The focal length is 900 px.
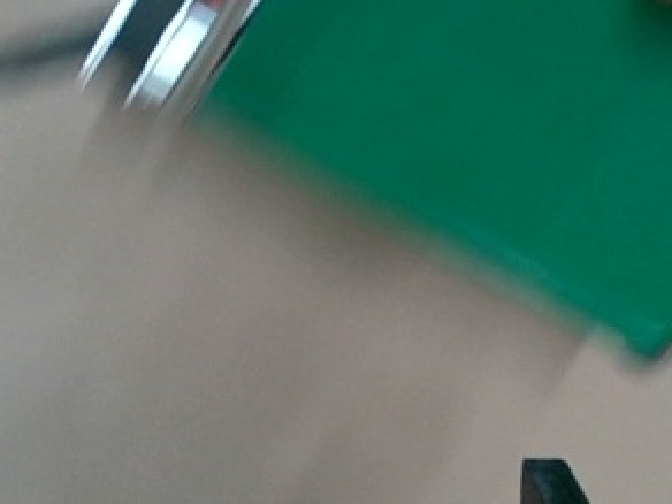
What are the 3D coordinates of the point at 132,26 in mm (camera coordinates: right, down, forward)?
(-48, -53, 206)

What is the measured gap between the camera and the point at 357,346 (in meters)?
0.32

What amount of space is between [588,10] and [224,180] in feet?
0.41

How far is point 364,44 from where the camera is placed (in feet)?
0.71

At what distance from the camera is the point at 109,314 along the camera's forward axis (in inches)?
11.56

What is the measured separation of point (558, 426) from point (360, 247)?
0.10 meters

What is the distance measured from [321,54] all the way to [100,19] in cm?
8.8

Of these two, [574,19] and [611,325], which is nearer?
[574,19]

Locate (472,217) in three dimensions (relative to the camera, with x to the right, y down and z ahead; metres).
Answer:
(0.036, -0.009, 0.237)

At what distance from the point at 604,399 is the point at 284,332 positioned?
12.4 centimetres

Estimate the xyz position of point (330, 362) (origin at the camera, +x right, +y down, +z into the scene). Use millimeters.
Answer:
(-2, 37, 314)

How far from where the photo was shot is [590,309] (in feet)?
0.82

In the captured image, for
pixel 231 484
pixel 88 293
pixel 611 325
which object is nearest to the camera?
pixel 611 325

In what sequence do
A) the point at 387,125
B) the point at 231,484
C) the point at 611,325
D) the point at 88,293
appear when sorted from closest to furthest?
the point at 387,125, the point at 611,325, the point at 88,293, the point at 231,484

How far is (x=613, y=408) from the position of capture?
34.2 centimetres

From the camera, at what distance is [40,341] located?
292mm

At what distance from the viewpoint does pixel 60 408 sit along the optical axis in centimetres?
29.9

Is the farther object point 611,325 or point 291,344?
point 291,344

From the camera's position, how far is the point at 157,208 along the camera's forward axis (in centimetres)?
28.7

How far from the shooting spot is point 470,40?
0.729 feet

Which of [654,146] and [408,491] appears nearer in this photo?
[654,146]

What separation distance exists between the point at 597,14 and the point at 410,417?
6.34 inches

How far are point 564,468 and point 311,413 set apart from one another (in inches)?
6.90
